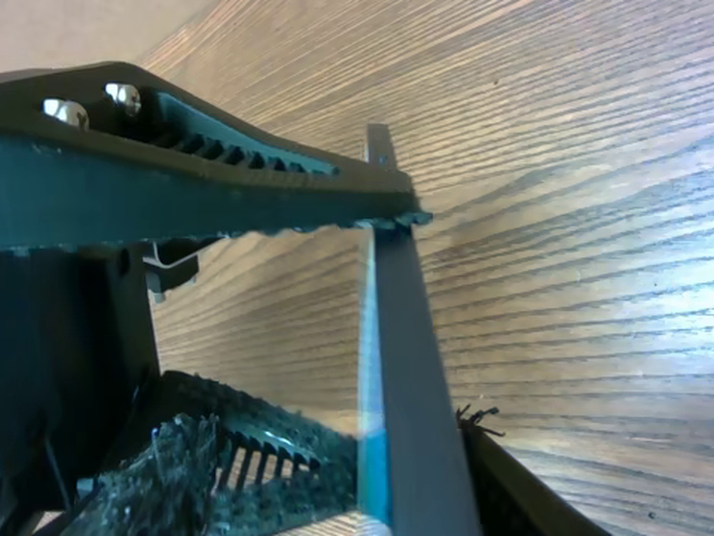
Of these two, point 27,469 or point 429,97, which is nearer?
point 27,469

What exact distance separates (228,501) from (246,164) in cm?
8.4

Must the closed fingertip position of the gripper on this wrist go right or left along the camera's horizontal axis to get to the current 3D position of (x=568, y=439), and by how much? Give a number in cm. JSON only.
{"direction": "right", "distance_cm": 9.4}

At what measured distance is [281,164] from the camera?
3.92 inches

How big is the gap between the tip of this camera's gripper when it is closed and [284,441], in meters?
0.050

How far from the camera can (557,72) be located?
0.792 feet

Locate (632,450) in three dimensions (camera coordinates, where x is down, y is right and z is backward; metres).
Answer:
(0.071, 0.107, -0.193)

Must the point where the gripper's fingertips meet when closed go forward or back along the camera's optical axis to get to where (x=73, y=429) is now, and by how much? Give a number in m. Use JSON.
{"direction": "forward", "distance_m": 0.024}

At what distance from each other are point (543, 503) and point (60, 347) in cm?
10.4

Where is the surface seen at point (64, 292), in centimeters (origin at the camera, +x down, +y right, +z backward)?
(0.6, -6.9, -11.0)

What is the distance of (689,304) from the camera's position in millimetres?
191

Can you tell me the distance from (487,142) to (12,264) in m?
0.226

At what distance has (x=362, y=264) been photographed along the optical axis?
291 mm

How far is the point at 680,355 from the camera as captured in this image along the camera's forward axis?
19.0 cm

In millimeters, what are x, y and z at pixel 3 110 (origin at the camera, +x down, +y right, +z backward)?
(-23, -51, -66)

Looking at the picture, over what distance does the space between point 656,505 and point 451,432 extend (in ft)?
0.524

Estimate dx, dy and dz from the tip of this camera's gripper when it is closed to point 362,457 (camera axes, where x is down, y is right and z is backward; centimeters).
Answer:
(1.8, 0.6, -3.9)

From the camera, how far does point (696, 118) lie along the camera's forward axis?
20.2cm

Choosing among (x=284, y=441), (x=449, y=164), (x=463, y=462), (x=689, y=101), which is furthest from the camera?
(x=449, y=164)

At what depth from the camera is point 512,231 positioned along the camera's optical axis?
9.43 inches

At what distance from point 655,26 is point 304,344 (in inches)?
9.61

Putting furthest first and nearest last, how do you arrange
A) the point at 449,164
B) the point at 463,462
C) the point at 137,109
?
the point at 449,164
the point at 137,109
the point at 463,462

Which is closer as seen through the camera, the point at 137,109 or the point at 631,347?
the point at 137,109

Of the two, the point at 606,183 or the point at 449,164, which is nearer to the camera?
the point at 606,183

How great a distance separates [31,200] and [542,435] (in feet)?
0.691

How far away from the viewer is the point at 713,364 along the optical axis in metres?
0.183

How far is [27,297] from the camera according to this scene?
89mm
